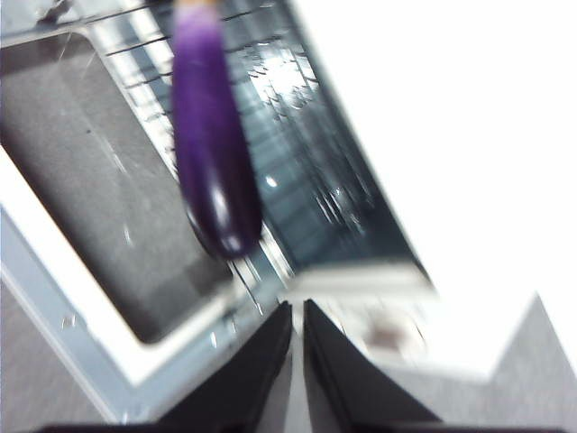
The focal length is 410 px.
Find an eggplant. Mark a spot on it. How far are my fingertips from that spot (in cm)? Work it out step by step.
Where the fingertips would meet: pixel (298, 312), depth ≈ 12.3 cm
Eggplant: pixel (212, 145), depth ≈ 24.3 cm
Ahead = object depth - fingertip depth = 24.3 - 12.3 = 12.0 cm
Right of the fingertips ≈ -5.1 cm
Down from the fingertips ≈ -7.1 cm
Distance = sqrt(ahead^2 + right^2 + down^2) = sqrt(12.0^2 + (-5.1)^2 + (-7.1)^2) = 14.8 cm
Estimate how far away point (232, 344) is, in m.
0.364
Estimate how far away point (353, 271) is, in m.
0.286
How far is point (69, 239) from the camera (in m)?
0.301
